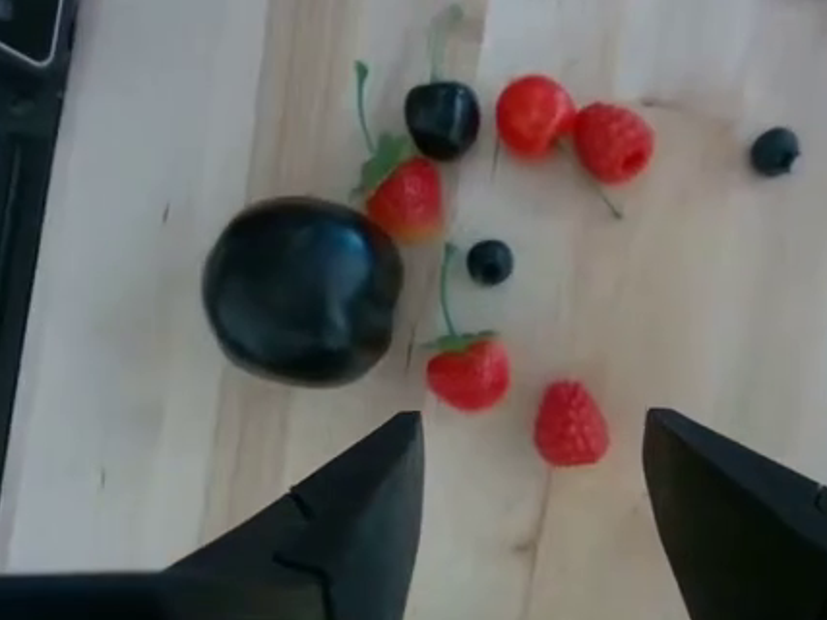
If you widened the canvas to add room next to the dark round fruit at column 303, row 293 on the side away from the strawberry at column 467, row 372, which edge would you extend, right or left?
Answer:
left
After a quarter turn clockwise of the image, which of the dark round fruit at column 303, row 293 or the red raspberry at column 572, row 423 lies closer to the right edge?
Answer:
the dark round fruit
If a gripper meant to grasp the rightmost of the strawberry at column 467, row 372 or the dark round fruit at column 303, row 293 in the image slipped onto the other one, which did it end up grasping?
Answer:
the dark round fruit
